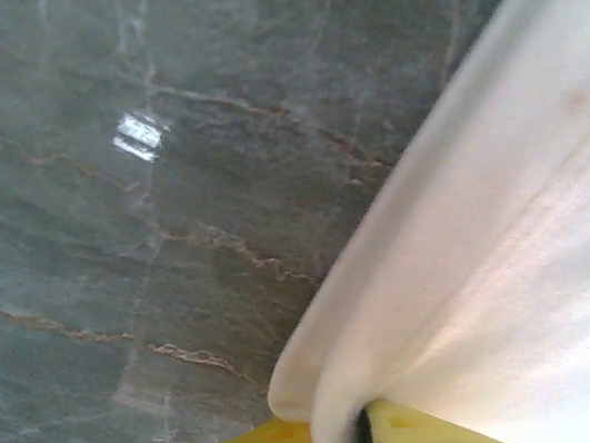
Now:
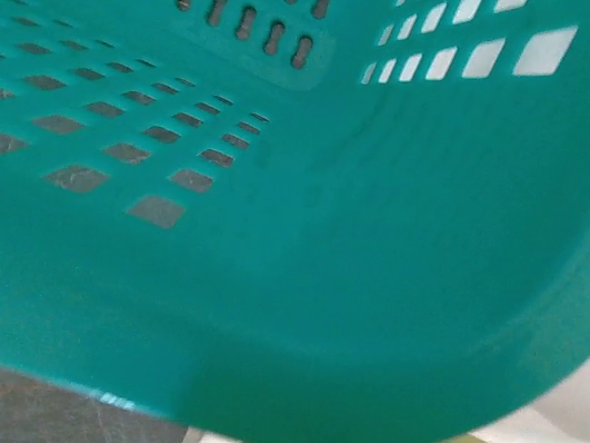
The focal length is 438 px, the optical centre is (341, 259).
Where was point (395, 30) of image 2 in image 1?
out of view
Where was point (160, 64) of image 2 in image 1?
out of view
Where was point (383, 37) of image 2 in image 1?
out of view
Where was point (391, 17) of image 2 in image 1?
out of view
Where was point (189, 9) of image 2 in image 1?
out of view
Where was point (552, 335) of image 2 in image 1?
out of view
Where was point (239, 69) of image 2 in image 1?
out of view
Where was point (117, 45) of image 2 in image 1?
out of view
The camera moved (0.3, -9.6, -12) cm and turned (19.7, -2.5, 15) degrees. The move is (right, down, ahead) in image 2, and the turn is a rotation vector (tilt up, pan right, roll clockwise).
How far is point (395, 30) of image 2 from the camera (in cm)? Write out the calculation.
Match in image 1: out of view, so can't triangulate
Estimated depth ≈ 12.3 cm
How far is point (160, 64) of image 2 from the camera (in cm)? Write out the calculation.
Match in image 1: out of view, so can't triangulate
Estimated depth ≈ 12.1 cm
